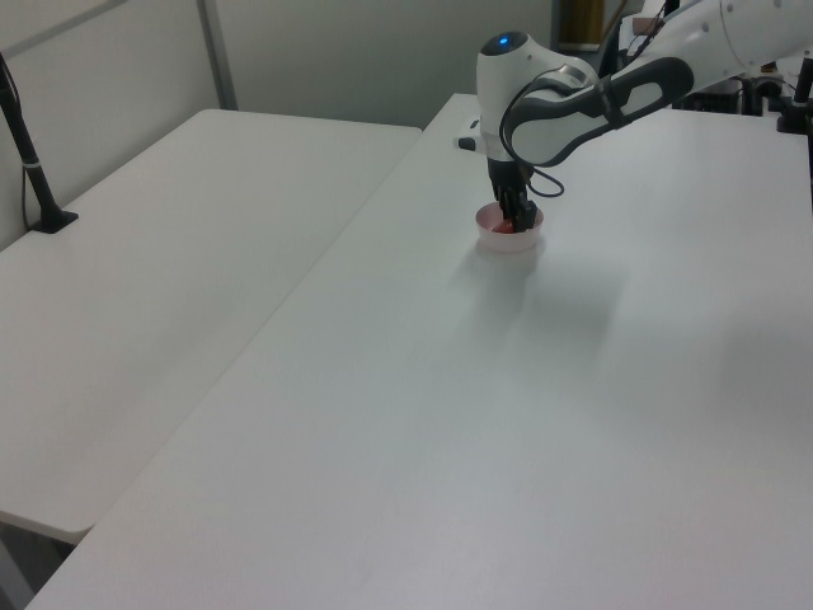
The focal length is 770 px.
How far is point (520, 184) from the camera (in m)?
1.242
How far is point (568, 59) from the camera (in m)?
1.098
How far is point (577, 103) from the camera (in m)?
0.996
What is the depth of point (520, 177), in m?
1.231
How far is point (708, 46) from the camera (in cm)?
91.7
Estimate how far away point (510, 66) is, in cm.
108.8
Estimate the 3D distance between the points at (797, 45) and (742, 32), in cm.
6.3
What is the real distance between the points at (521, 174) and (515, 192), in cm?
3.5
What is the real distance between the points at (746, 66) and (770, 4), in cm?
8.0
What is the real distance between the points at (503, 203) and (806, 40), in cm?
55.3
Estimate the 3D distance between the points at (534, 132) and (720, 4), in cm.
26.5
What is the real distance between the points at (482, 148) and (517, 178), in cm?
7.7
